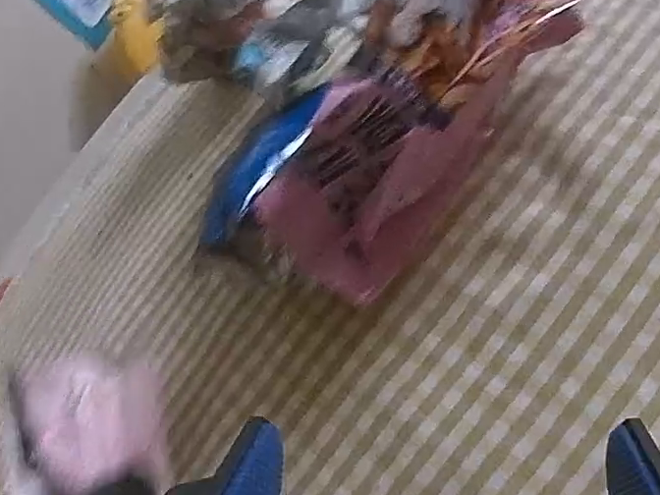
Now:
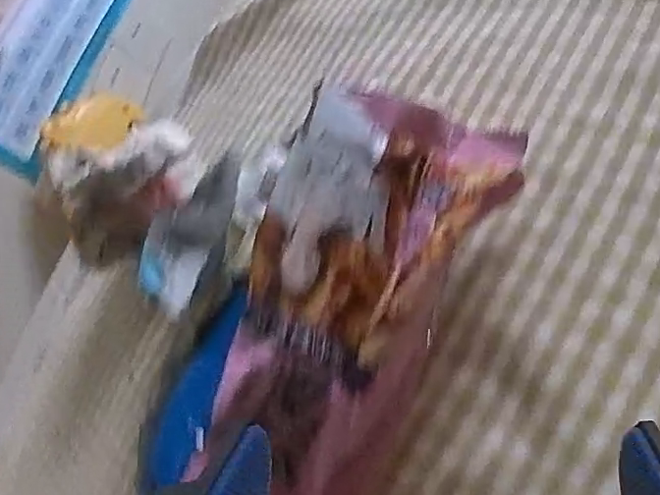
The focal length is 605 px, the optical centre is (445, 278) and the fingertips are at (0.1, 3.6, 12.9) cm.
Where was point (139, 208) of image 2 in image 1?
[235, 29]
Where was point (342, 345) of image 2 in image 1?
[425, 100]
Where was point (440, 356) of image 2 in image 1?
[495, 147]
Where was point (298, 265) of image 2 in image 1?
[404, 28]
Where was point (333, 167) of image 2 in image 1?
out of view
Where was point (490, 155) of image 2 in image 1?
out of view
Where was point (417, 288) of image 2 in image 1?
[497, 59]
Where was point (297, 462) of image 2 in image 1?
[361, 200]
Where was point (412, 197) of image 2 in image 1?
[494, 14]
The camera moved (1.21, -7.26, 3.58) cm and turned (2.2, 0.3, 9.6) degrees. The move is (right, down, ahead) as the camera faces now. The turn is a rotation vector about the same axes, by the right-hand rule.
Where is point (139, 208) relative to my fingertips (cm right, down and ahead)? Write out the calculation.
Match in image 1: (235, 29)
Lens distortion: too large to triangulate
Depth ≈ 27.5 cm
Right of the camera ≈ -15.4 cm
Down from the camera ≈ -3.5 cm
Offset = (right, down, depth) − fingertips = (-15.4, -3.5, 27.5) − (0.1, 3.6, 12.9) = (-15.5, -7.1, 14.6) cm
Between the fingers? no
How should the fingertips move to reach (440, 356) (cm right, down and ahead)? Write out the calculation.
Match in image 1: (495, 147)
Lens distortion: small
With the camera's turn undone = (495, 147) rotated by (-2.2, -0.3, -9.6) degrees = (471, 165)
Disparity in y = 165 − 356 = -191 px
Pixels from centre = 165 − 278 = -113 px
Depth = (focal length × move down − pixels from centre × move ahead) / disparity = (605 × (-7.26) − (-113) × 3.58) / (-191) = (-4392.3 − (-404.54)) / (-191) = -3987.76 / (-191) = 20.9 cm
Right of the camera = (x − centre x) × depth / focal length = (440 − 445) × 20.9 / 605 = -0.2 cm
Down from the camera = (y − centre y) × depth / focal length = (356 − 278) × 20.9 / 605 = 2.7 cm
Offset = (right, down, depth) − fingertips = (-0.2, 2.7, 20.9) − (0.1, 3.6, 12.9) = (-0.3, -0.9, 8.0) cm
Between the fingers? no
